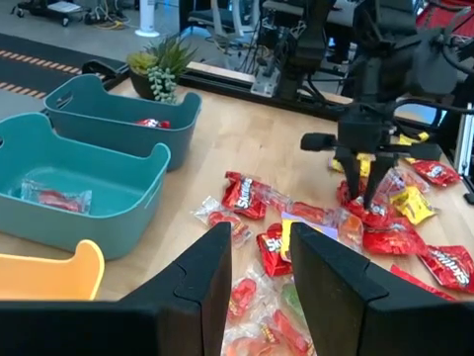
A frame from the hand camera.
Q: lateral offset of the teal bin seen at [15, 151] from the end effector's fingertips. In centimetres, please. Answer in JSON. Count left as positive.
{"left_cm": 28.1}
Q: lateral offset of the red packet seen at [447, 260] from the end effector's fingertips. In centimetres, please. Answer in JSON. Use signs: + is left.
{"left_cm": -25.7}
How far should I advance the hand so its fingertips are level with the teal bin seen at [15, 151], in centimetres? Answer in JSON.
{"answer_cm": 27.8}
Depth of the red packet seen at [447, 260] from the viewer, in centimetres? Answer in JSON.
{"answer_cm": 40.2}
